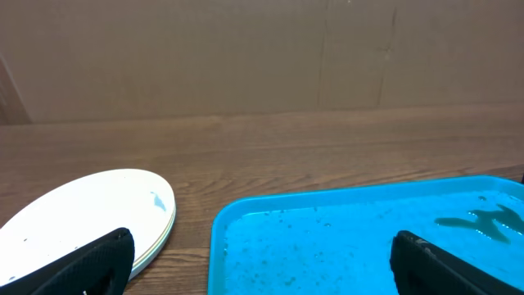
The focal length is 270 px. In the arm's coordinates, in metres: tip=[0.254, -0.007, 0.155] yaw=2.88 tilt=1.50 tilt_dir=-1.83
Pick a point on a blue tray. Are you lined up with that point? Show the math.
Blue tray: at (369, 238)
Going straight down, the gripper lands: below the picture
Offset right in the picture ≈ 0.118 m
Offset up in the picture ≈ 0.140 m
Picture right, in the arm's axes = (cos(yaw), sin(yaw)) = (cos(2.88), sin(2.88)) = (-0.966, 0.259)
Picture up, in the arm's axes = (-sin(yaw), cos(yaw)) = (-0.259, -0.966)
Move = offset right * picture right + offset up * picture up = 0.118 * (-0.966, 0.259) + 0.140 * (-0.259, -0.966) = (-0.150, -0.105) m
Target = tip + move = (0.254, -0.007) + (-0.150, -0.105) = (0.104, -0.112) m
Distance to move = sqrt((-0.150)^2 + (-0.105)^2) = 0.183 m
Lined up (within 0.02 m)? 0.183 >= 0.02, so no
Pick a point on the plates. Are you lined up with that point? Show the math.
Plates: at (90, 204)
Going straight down, the gripper lands: below the picture
Offset right in the picture ≈ -0.222 m
Offset up in the picture ≈ 0.189 m
Picture right, in the arm's axes = (cos(yaw), sin(yaw)) = (cos(2.88), sin(2.88)) = (-0.966, 0.259)
Picture up, in the arm's axes = (-sin(yaw), cos(yaw)) = (-0.259, -0.966)
Move = offset right * picture right + offset up * picture up = -0.222 * (-0.966, 0.259) + 0.189 * (-0.259, -0.966) = (0.166, -0.240) m
Target = tip + move = (0.254, -0.007) + (0.166, -0.240) = (0.420, -0.247) m
Distance to move = sqrt(0.166^2 + (-0.240)^2) = 0.292 m
Lined up (within 0.02 m)? 0.292 >= 0.02, so no
